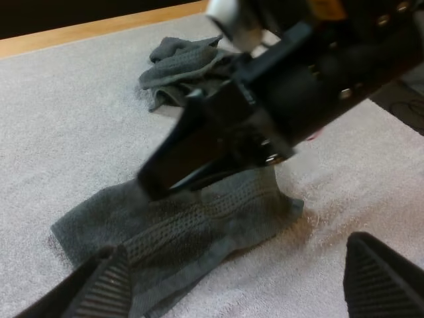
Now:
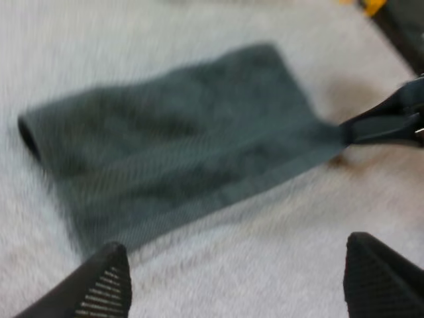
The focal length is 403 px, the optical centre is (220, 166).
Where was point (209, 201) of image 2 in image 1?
[201, 261]
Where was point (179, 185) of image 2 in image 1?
[175, 252]
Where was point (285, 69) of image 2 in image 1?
hidden
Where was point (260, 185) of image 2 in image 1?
[245, 240]
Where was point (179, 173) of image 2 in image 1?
[174, 242]
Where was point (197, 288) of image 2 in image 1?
out of view
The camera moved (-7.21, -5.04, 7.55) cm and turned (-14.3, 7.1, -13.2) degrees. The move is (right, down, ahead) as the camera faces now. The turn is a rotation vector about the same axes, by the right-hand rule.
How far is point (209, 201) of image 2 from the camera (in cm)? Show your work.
Same point in image 1: (201, 261)
Lens distortion: small
Without the rotation = (201, 261) rotated by (14.3, -7.1, 13.2) degrees = (142, 148)
Parallax in x = 142 - 209 = -67 px
Pixels from centre = 142 - 220 = -78 px
Depth = (focal length * move right - pixels from centre * move ahead) / parallax = (403 * (-7.21) - (-78) * 7.55) / (-67) = (-2905.63 - (-588.9)) / (-67) = -2316.73 / (-67) = 34.6 cm
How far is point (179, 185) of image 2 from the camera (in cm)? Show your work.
Same point in image 1: (175, 252)
Lens distortion: small
Without the rotation = (175, 252) rotated by (14.3, -7.1, 13.2) degrees = (118, 133)
Parallax in x = 118 - 179 = -61 px
Pixels from centre = 118 - 220 = -102 px
Depth = (focal length * move right - pixels from centre * move ahead) / parallax = (403 * (-7.21) - (-102) * 7.55) / (-61) = (-2905.63 - (-770.1)) / (-61) = -2135.53 / (-61) = 35.0 cm
